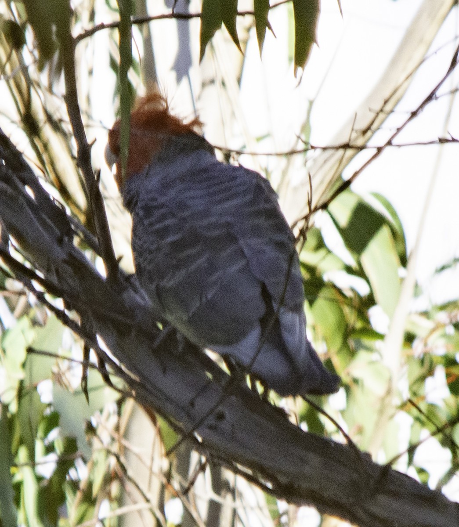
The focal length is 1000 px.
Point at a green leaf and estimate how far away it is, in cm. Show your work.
Location: (382, 269)
Endpoints: (379, 229), (389, 315)
Size in pixels = sqrt((389 - 379)^2 + (315 - 229)^2) = 87 px
Actual size: about 10.4 cm
Depth = focal length * actual size / size in pixels = 1000 * 10.4 / 87 = 119.5 cm
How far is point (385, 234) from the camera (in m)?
1.211
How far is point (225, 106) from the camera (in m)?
1.255
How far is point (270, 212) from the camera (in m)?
0.967
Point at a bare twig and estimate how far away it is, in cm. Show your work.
Location: (86, 149)
Endpoints: (58, 25), (111, 276)
Size in pixels = sqrt((111 - 58)^2 + (276 - 25)^2) = 257 px
Actual size: about 19.1 cm
Depth = focal length * actual size / size in pixels = 1000 * 19.1 / 257 = 74.3 cm
